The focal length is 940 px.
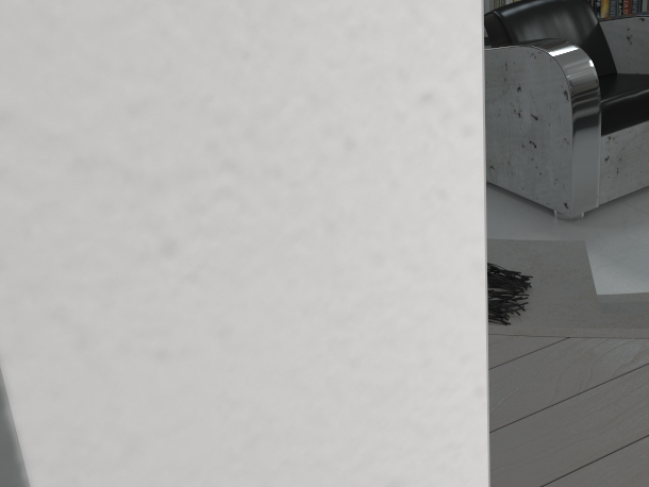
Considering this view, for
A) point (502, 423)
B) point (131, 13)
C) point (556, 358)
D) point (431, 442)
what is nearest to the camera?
point (131, 13)

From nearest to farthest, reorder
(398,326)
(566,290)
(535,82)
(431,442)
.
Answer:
(398,326), (431,442), (566,290), (535,82)

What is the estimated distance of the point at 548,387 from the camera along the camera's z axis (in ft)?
4.77

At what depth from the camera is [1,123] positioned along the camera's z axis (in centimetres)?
24

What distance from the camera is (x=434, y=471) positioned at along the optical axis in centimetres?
35

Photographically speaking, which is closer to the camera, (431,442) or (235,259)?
(235,259)

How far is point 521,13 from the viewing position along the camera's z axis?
3815 millimetres

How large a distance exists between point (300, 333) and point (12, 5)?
0.13 meters

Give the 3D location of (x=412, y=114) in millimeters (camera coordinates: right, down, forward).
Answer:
(27, -40, 290)

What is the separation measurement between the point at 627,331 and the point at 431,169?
1.37 m

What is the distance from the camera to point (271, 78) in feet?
0.87

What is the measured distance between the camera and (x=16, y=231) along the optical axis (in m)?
0.25

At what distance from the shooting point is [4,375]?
26 centimetres

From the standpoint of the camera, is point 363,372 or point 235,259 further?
point 363,372

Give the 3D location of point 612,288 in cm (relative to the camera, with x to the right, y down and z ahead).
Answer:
(95, 15, 308)

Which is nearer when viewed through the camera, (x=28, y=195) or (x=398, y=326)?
(x=28, y=195)

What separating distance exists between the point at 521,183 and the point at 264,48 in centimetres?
354

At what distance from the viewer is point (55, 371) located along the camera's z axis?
0.27 metres

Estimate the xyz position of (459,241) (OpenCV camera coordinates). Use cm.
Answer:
(5, 0, 32)

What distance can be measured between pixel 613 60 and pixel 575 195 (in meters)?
0.83

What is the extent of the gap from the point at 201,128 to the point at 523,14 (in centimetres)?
377

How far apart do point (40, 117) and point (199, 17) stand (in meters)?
0.05

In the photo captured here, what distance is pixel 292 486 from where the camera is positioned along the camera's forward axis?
0.32m
